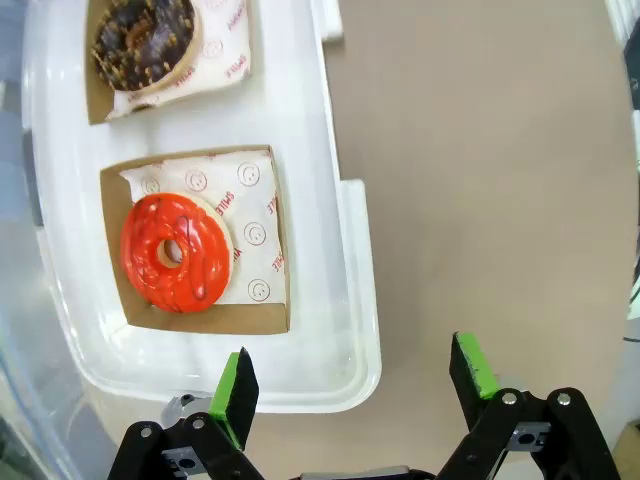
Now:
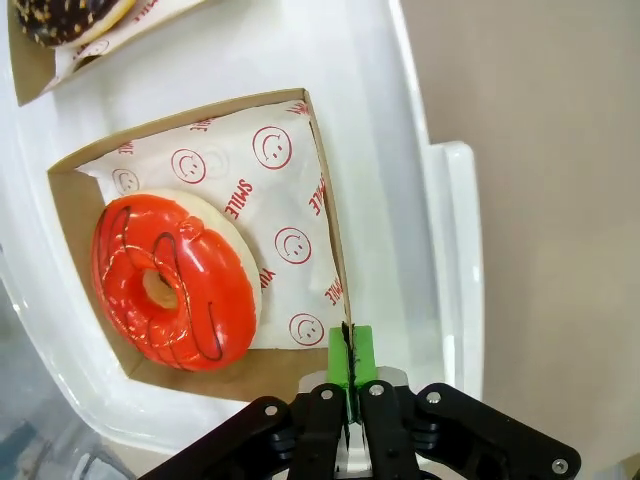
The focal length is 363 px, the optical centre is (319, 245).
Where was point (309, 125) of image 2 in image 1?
[271, 164]
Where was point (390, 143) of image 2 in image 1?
[317, 176]
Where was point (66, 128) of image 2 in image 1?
[116, 146]
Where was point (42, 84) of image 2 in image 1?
[105, 113]
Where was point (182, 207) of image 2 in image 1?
[193, 202]
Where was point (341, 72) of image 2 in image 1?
[292, 134]
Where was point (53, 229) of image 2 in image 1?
[91, 214]
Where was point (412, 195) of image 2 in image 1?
[328, 207]
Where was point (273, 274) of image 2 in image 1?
[241, 252]
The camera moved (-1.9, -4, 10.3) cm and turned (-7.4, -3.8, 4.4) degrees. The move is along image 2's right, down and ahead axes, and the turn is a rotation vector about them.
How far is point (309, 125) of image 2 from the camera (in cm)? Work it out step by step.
Match in image 1: (271, 164)
Lens distortion: small
Without the rotation = (271, 164) rotated by (7.4, 3.8, -4.4) degrees = (286, 117)
Disparity in x = 286 - 309 = -23 px
Pixels from centre = 286 - 319 = -33 px
Depth = (focal length * move right - pixels from centre * move ahead) / disparity = (363 * (-1.9) - (-33) * 10.3) / (-23) = (-689.7 - (-339.9)) / (-23) = -349.8 / (-23) = 15.2 cm
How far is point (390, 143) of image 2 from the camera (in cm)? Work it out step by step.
Match in image 1: (317, 176)
Lens distortion: small
Without the rotation = (317, 176) rotated by (7.4, 3.8, -4.4) degrees = (334, 125)
Disparity in x = 334 - 390 = -56 px
Pixels from centre = 334 - 319 = 15 px
Depth = (focal length * move right - pixels from centre * move ahead) / disparity = (363 * (-1.9) - 15 * 10.3) / (-56) = (-689.7 - 154.5) / (-56) = -844.2 / (-56) = 15.1 cm
